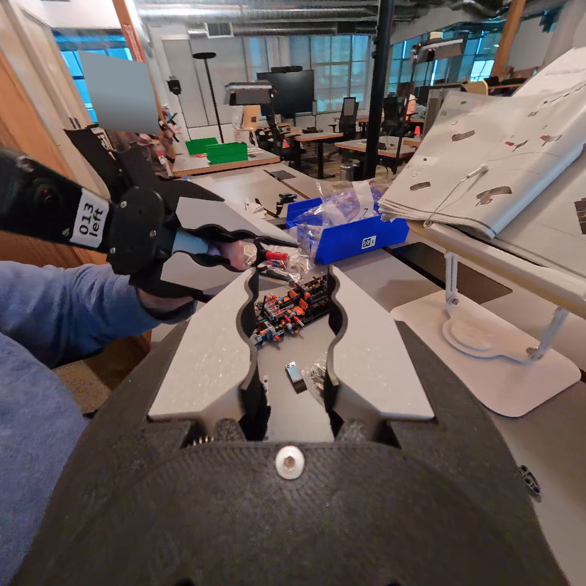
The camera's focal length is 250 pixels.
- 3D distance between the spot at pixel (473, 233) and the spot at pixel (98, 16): 689.8 cm
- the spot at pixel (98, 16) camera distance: 412.3 cm
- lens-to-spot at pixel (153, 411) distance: 6.2 cm
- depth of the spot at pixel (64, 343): 36.4 cm
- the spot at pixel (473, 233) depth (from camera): 31.6 cm
